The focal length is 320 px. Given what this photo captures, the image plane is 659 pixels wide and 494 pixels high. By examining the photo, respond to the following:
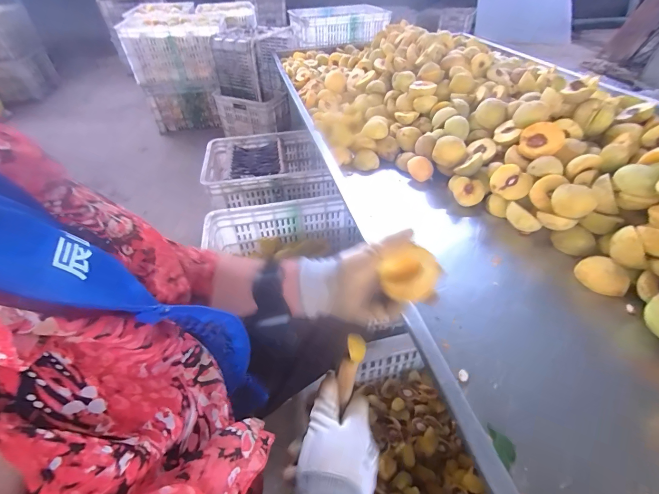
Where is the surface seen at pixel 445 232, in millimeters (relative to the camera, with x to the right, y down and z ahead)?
(227, -29, 625)

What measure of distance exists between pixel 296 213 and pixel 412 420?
23.70 inches

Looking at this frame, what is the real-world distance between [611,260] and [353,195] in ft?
1.575

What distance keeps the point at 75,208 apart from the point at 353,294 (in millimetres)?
260

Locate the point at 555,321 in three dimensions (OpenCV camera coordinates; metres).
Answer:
(0.349, 0.116, 0.492)

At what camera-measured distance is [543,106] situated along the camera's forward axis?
680 mm

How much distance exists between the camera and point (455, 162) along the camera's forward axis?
28.41 inches

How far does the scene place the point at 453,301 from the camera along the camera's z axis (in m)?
0.508

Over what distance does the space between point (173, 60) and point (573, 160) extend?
177.0 cm

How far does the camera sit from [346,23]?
1.635 metres

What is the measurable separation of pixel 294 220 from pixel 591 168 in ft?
2.294

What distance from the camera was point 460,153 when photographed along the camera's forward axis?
0.707 metres

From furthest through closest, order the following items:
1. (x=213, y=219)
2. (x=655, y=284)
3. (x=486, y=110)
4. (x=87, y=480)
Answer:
(x=213, y=219), (x=486, y=110), (x=655, y=284), (x=87, y=480)

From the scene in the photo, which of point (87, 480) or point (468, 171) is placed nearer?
point (87, 480)

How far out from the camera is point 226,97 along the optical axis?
60.86 inches

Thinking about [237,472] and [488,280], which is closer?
[237,472]

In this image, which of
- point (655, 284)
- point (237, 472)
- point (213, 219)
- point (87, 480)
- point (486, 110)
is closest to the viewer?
point (87, 480)

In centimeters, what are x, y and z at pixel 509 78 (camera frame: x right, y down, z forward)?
(50.7, -47.5, 89.5)

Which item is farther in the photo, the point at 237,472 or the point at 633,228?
the point at 633,228

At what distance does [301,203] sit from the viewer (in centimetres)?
92.5

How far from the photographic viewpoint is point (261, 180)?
3.344 ft

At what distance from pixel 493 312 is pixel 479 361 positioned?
0.095 m

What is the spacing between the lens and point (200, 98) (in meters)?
1.731
